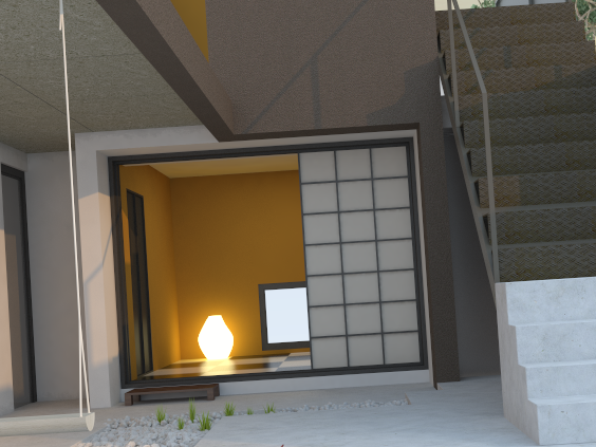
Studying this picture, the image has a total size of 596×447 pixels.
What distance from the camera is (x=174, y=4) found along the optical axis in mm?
10834

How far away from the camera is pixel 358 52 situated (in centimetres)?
716

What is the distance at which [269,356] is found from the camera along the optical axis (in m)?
10.1

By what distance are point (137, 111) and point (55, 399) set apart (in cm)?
291

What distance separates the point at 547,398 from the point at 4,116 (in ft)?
14.4

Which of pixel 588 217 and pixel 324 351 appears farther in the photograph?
pixel 324 351

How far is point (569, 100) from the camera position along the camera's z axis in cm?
634

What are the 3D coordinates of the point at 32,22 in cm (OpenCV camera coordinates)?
(-127, -96, 459)

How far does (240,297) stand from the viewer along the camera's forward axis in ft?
34.6

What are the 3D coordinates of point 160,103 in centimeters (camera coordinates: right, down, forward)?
(-96, -83, 658)

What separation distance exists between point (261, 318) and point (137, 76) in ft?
17.0

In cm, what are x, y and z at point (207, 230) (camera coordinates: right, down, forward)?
(-102, 9, 1063)

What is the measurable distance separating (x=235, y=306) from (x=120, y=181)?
2.73 meters

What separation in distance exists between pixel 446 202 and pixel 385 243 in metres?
0.93

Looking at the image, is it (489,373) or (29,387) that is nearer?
(489,373)

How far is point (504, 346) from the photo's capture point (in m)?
4.85

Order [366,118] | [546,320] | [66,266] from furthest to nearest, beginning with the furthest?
[66,266]
[366,118]
[546,320]

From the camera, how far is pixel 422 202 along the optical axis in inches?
287

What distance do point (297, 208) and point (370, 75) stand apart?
362cm

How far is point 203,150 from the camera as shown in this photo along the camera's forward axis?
309 inches

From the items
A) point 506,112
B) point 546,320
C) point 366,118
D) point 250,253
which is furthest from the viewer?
point 250,253

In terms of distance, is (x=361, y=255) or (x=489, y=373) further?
(x=361, y=255)

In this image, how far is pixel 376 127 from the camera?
284 inches
